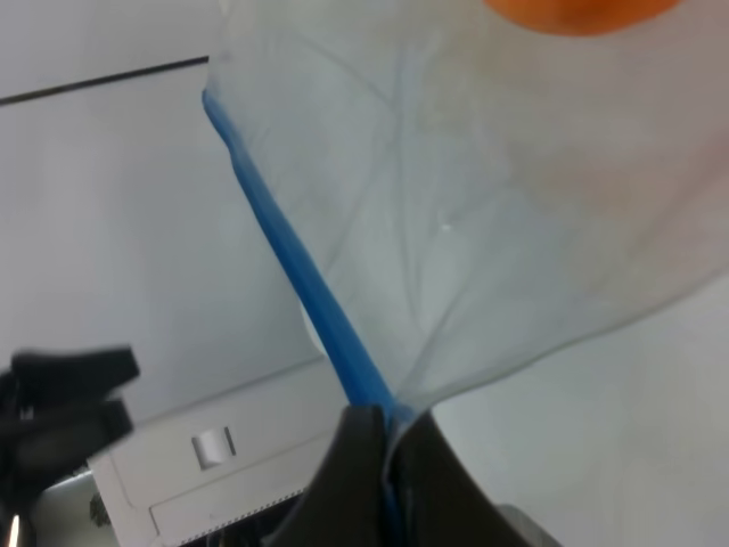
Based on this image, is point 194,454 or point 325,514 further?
point 194,454

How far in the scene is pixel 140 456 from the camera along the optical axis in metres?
1.07

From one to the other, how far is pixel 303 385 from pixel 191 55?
0.58 m

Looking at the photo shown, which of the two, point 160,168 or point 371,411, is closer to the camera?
point 371,411

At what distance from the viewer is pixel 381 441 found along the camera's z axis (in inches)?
3.96

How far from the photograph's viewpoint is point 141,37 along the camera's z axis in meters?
0.63

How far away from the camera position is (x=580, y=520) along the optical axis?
0.33m

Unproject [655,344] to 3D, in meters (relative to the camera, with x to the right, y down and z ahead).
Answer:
(0.104, 0.024, 0.245)

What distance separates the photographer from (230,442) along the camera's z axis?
109.0cm

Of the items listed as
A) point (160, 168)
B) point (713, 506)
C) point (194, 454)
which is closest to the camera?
point (713, 506)

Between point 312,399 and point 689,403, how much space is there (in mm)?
888

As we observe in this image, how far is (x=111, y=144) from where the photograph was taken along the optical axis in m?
0.65

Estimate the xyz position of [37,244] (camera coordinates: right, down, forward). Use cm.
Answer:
(-31.2, -3.2, 66.7)

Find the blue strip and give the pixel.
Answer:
(302, 268)

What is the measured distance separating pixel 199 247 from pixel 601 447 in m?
0.51

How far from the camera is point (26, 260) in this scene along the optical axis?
66.9 cm

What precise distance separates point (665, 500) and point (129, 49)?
0.57 m

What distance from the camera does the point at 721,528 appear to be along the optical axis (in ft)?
0.79
